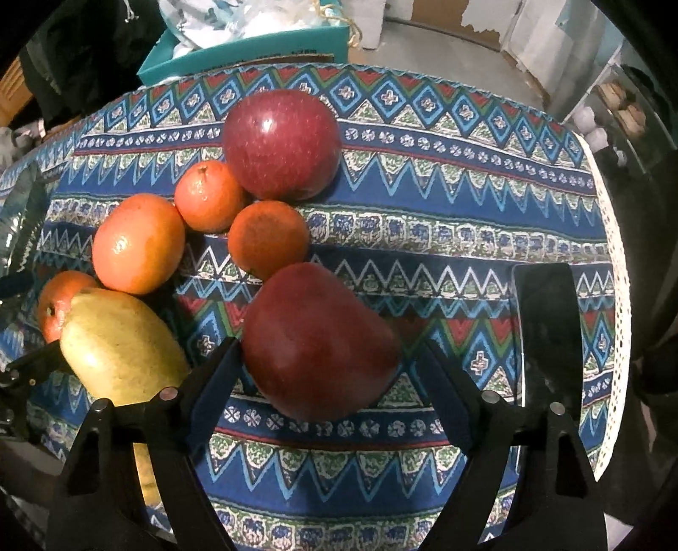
(1) Please tell me the depth of the round glossy red apple seen at (281, 143) as seen from the camera.
A: 0.024 m
B: 0.247 m
C: 0.053 m
D: 0.114 m
Solution: D: 0.114 m
(2) Does the gap between the lens and point (490, 258) exceed 0.07 m?
A: No
B: Yes
Solution: B: Yes
(3) What's the length of the vector from the worktop seen at (445, 198) to point (427, 313)?
A: 0.168 m
B: 0.086 m
Solution: B: 0.086 m
(4) If you measured from the camera, would point (141, 307) or the worktop seen at (445, 198) be closer?
A: the worktop seen at (445, 198)
B: point (141, 307)
Solution: B: point (141, 307)
(5) Quick one: how much further out is point (427, 313) than point (251, 104)?
A: 0.024 m
B: 0.044 m
Solution: B: 0.044 m
